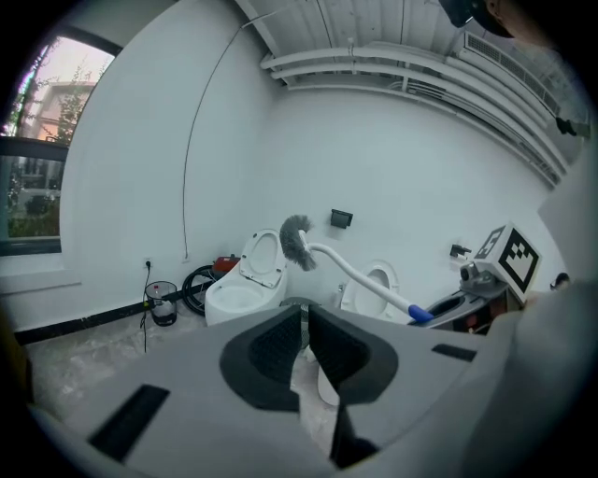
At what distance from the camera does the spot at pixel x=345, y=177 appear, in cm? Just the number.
120.0

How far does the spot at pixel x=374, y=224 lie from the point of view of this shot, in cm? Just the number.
113.8

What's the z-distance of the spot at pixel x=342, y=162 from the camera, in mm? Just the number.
1197

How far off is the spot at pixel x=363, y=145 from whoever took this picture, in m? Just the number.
1.122

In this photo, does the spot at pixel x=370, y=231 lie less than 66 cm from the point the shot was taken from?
No.

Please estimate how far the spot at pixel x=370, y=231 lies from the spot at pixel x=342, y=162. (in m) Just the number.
0.677

